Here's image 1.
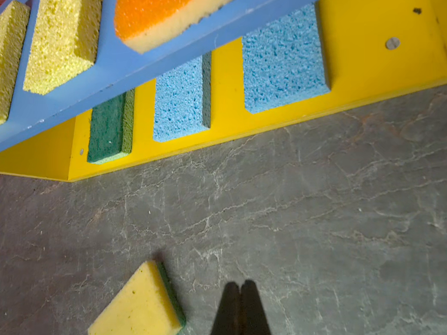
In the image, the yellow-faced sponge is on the left.
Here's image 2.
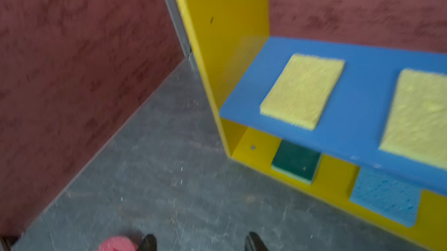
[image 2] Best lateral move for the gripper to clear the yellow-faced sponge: left.
